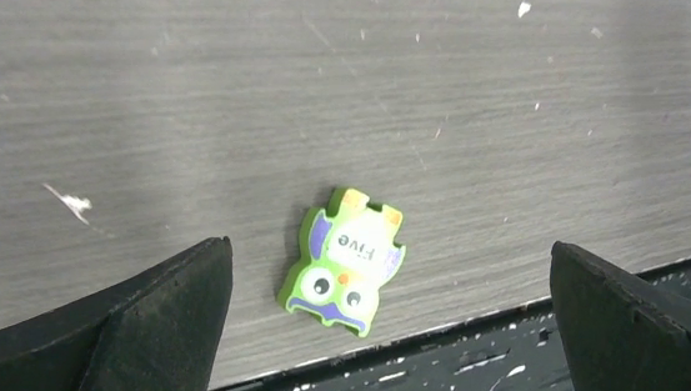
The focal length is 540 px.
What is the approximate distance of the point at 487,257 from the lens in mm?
330

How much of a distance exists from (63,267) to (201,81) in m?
0.105

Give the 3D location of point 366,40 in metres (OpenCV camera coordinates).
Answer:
(0.012, -0.086, 0.300)

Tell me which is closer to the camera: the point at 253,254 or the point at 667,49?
the point at 253,254

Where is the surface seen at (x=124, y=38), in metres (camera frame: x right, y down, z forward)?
(-0.101, -0.072, 0.258)

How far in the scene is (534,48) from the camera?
34.1cm

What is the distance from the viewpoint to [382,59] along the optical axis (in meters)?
0.304

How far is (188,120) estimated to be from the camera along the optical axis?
0.268 meters

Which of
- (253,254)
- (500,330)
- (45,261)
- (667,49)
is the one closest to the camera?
(45,261)

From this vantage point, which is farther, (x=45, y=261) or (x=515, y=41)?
(x=515, y=41)

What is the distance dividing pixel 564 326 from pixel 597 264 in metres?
0.026

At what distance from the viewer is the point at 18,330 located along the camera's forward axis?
0.294 ft

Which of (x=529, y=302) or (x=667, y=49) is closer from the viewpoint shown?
(x=529, y=302)

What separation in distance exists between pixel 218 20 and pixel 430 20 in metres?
0.121

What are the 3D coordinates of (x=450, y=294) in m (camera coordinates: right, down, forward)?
(0.064, 0.060, 0.322)

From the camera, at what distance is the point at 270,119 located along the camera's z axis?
0.926ft

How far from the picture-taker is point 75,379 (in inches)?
3.23

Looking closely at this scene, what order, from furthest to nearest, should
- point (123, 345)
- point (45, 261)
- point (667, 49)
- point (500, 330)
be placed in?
point (667, 49)
point (500, 330)
point (45, 261)
point (123, 345)

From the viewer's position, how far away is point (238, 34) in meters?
0.276

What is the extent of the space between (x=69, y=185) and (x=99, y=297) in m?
0.166

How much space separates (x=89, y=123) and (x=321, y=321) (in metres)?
0.143

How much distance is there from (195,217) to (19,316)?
83 millimetres

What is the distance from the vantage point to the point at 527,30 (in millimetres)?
339
